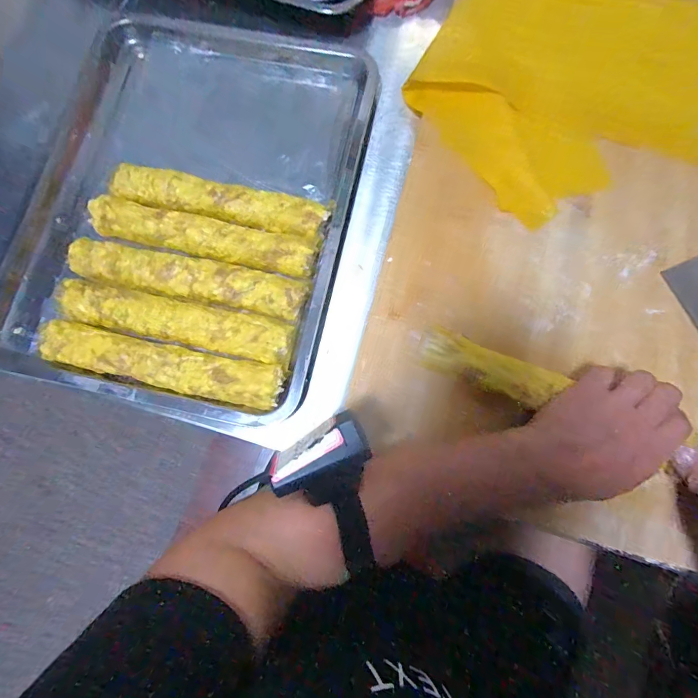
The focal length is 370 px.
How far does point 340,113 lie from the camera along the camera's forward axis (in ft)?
1.34

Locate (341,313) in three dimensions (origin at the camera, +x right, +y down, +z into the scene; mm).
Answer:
(-8, -37, 391)

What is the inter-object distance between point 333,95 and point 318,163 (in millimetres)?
86

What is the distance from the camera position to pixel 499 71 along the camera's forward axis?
1.288 ft

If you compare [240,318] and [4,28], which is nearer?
[240,318]

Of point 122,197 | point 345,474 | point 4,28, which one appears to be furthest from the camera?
point 4,28

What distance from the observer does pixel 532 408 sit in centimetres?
30.7

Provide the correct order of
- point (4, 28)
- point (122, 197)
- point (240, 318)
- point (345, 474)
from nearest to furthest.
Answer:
point (345, 474) < point (240, 318) < point (122, 197) < point (4, 28)

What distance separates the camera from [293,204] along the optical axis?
14.52 inches

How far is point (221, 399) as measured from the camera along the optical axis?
1.117 ft

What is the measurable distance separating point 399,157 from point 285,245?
0.17 m

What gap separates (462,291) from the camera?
354 millimetres

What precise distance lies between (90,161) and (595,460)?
57.2 cm

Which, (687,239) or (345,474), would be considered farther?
(687,239)

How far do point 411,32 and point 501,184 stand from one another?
23.0 centimetres

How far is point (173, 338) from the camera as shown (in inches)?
13.85

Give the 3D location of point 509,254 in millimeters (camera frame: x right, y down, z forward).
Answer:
(155, -92, 361)

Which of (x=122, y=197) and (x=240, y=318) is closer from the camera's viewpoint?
(x=240, y=318)

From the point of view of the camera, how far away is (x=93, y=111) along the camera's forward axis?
0.42m

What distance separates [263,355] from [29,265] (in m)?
0.27

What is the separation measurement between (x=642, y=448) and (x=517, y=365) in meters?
0.10

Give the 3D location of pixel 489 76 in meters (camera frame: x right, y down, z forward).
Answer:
(0.148, -0.287, 0.393)

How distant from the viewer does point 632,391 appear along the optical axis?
29.2cm
